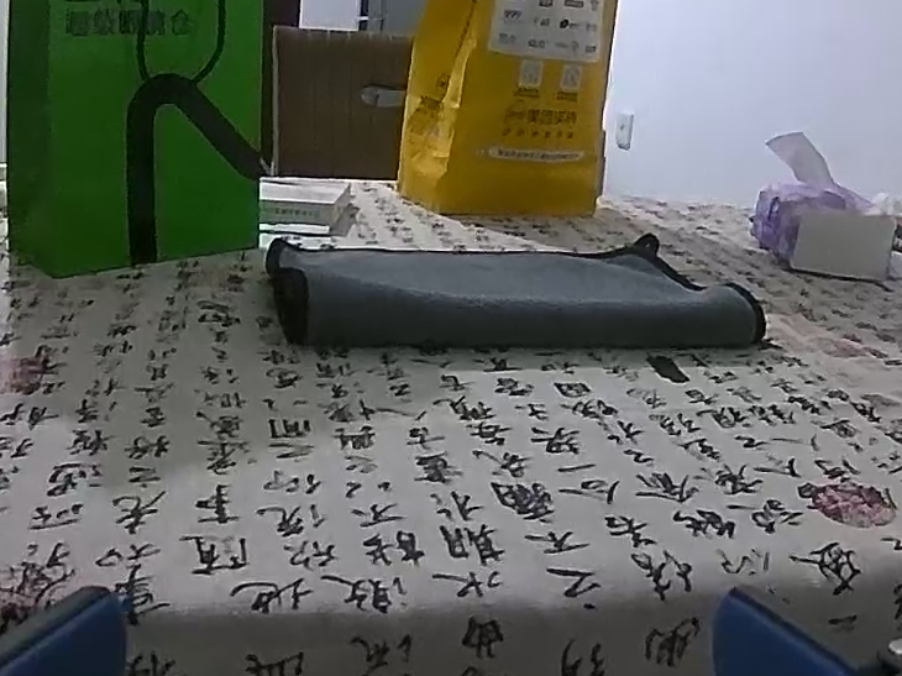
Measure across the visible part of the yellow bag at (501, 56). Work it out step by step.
True size ≈ 18.8 cm
Endpoints: (414, 48), (606, 66)
Size in the image = √((606 - 414)² + (66 - 48)²) = 193 px
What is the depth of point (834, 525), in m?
0.337
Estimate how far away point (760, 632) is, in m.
0.122
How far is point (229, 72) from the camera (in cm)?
61.8
